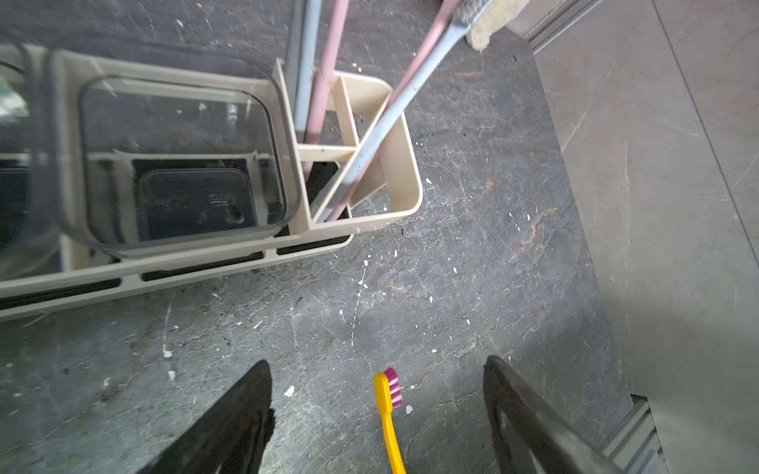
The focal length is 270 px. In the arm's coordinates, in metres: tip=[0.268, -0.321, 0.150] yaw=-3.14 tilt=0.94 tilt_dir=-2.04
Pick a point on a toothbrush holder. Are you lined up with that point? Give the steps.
Toothbrush holder: pixel (404, 172)
Where the gripper would land if lowered straight down: (286, 350)
Gap right in the picture: about 0.036 m
Gap up in the picture: about 0.102 m
Picture right, in the arm's axes = (cos(yaw), sin(yaw)) = (cos(-3.14), sin(-3.14)) = (-1.000, -0.002)
Picture up, in the arm's axes = (-sin(yaw), cos(yaw)) = (0.002, -1.000)
Move = gap right * picture right + gap up * picture up = 0.036 * (-1.000, -0.002) + 0.102 * (0.002, -1.000) = (-0.036, -0.102) m
Goal = tip + move = (0.268, -0.321) + (-0.036, -0.102) = (0.232, -0.423) m
Length of the move = sqrt((-0.036)^2 + (-0.102)^2) = 0.108 m
Lined up (within 0.02 m)? 0.108 >= 0.02, so no
